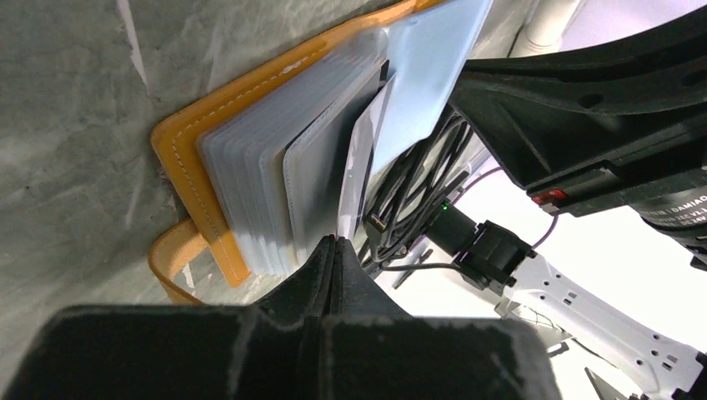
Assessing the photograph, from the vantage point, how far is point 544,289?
44.3cm

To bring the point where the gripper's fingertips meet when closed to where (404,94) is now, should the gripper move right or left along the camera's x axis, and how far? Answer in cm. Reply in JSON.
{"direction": "right", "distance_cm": 3.0}

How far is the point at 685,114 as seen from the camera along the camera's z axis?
136 millimetres

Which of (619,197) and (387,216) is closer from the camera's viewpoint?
(619,197)

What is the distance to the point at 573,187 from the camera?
18.3cm

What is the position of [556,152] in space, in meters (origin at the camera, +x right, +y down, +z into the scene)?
(0.108, -0.027, 0.189)

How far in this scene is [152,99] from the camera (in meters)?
0.081

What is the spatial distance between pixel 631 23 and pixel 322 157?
62.1 centimetres

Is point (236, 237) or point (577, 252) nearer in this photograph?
point (236, 237)

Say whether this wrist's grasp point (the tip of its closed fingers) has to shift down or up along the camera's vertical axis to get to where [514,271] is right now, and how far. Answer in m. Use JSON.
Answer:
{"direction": "down", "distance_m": 0.072}

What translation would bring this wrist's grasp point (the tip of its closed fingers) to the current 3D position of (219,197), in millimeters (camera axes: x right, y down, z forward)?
(-34, -19, -40)

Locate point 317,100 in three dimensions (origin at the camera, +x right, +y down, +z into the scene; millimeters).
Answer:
(-10, -29, 104)

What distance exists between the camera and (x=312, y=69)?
11.0 cm

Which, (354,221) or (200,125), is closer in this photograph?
(200,125)

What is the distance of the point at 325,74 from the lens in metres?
0.110

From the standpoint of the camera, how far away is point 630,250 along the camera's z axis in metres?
0.683

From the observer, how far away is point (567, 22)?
0.271 m

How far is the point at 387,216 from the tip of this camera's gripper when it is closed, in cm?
12.4

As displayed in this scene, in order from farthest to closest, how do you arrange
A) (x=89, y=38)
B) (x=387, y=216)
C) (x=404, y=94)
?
(x=387, y=216), (x=404, y=94), (x=89, y=38)

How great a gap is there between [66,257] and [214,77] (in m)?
0.059

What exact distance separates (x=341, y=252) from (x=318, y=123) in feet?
0.144

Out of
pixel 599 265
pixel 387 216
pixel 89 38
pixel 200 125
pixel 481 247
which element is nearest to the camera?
pixel 89 38

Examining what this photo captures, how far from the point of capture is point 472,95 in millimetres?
198

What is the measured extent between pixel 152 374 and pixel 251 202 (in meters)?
0.079

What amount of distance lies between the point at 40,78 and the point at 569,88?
187 millimetres

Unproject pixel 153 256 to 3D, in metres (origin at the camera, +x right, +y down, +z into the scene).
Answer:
(-0.060, 0.016, 0.108)

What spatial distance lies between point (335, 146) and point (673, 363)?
465 millimetres
